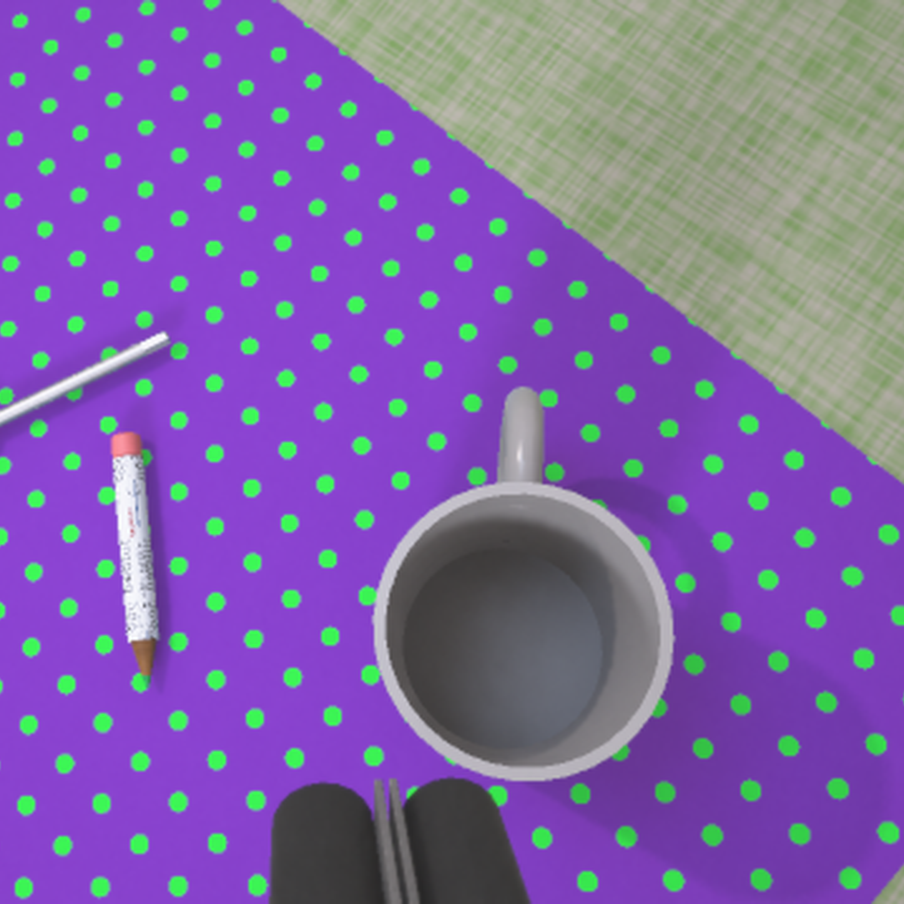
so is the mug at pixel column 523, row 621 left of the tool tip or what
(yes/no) No.
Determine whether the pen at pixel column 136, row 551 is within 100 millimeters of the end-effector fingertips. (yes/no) No.
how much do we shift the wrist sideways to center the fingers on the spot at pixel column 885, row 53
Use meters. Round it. Right by 0.21 meters.
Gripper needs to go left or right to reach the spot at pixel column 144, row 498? Left.
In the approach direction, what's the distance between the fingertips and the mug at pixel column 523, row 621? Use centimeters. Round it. About 21 centimeters.
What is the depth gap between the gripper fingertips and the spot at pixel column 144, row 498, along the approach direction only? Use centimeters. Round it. About 24 centimeters.
